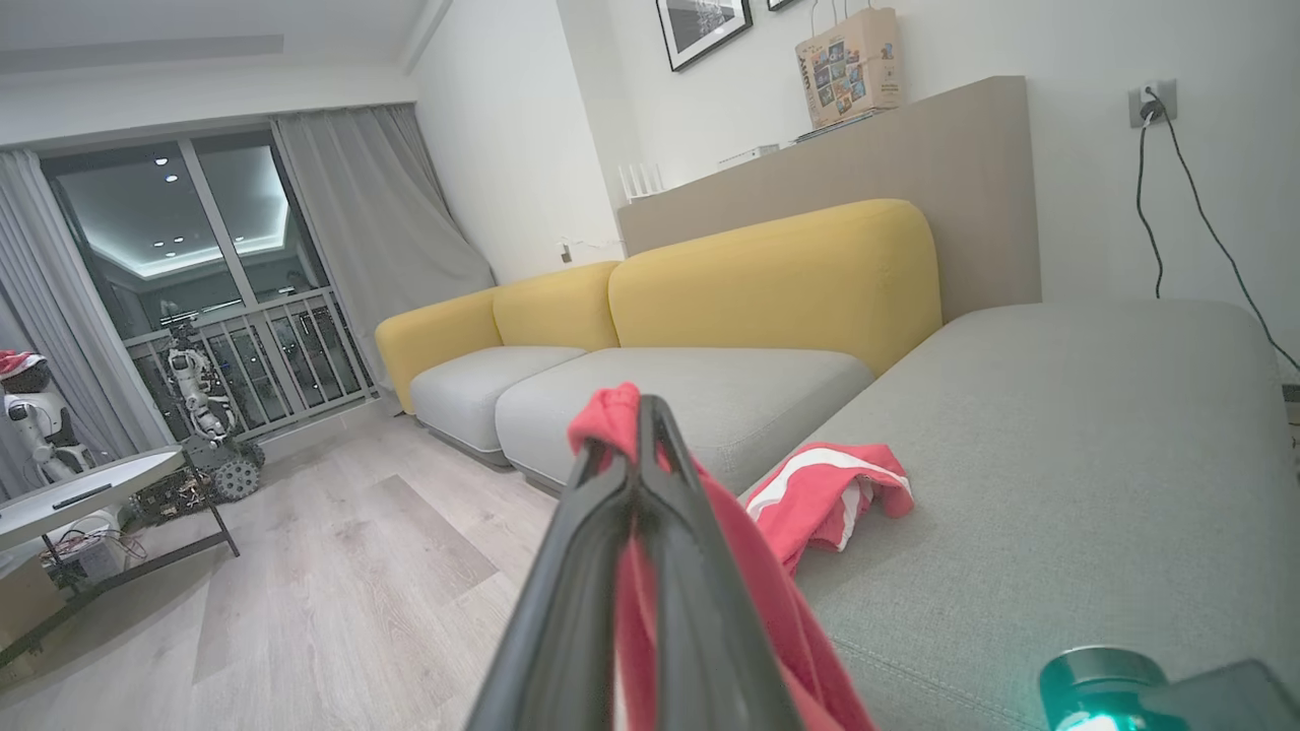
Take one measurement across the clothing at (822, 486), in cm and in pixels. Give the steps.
Physical size ≈ 10.2 cm
Endpoints: (800, 448), (850, 533)
Size in the image = √((850 - 800)² + (533 - 448)²) = 99 px
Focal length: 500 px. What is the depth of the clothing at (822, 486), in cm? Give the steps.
Depth = focal length · physical size / size in the image = 500 · 10.2 / 99 = 51.5 cm
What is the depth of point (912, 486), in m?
0.603
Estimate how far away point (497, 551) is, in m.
1.417
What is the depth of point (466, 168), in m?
3.190
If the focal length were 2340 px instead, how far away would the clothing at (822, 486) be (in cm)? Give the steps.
Depth = focal length · physical size / size in the image = 2340 · 10.2 / 99 = 241.1 cm
